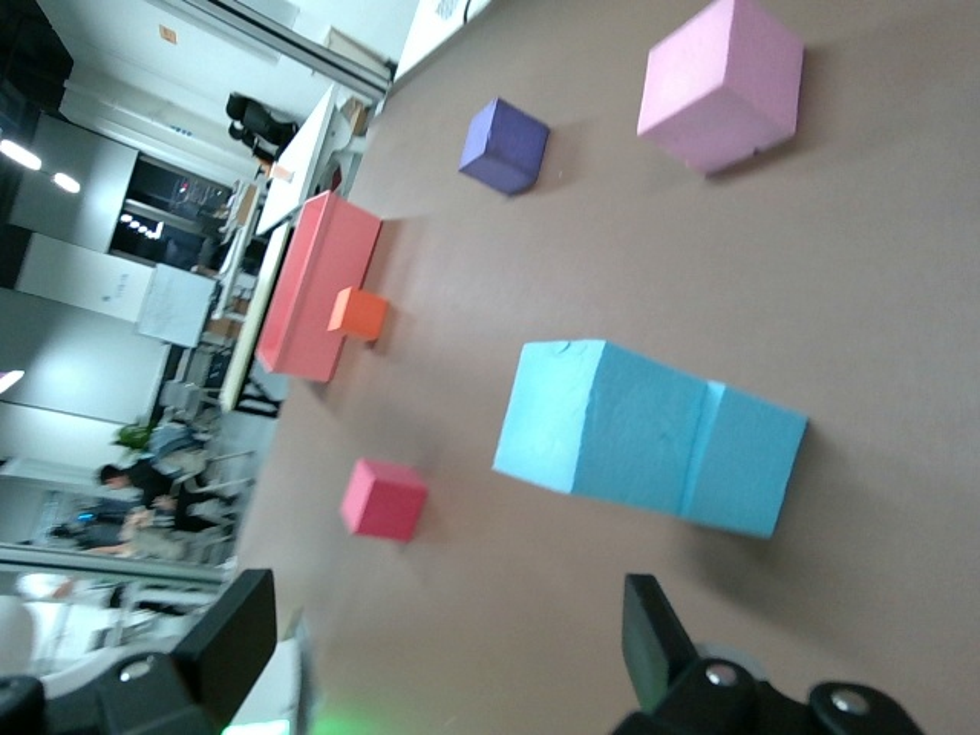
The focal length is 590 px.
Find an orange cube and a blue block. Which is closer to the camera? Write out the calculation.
Orange cube: at (359, 310), depth ≈ 89.7 cm
Blue block: at (604, 421), depth ≈ 23.4 cm
Comparison: 23.4 < 89.7
Answer: blue block
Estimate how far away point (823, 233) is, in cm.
30.3
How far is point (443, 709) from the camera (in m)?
0.475
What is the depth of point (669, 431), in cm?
25.3
